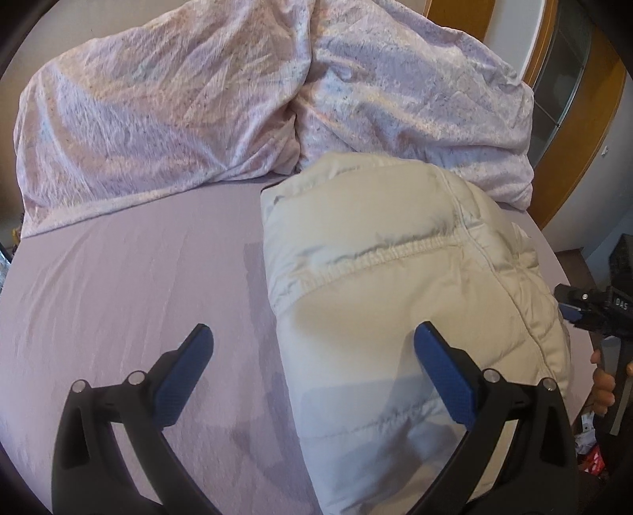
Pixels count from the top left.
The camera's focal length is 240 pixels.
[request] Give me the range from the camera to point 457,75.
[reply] The depth is 256 millimetres.
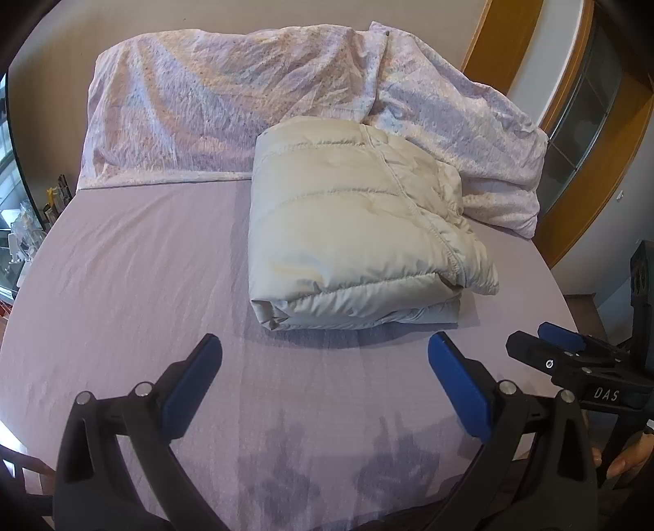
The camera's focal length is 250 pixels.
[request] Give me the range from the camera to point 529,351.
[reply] The depth is 113 millimetres.
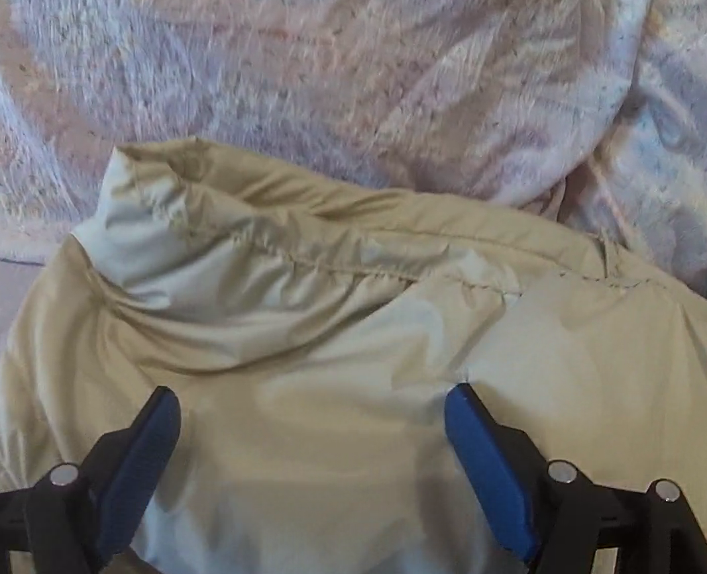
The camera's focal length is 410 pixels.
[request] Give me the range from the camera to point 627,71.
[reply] The depth is 199 millimetres.
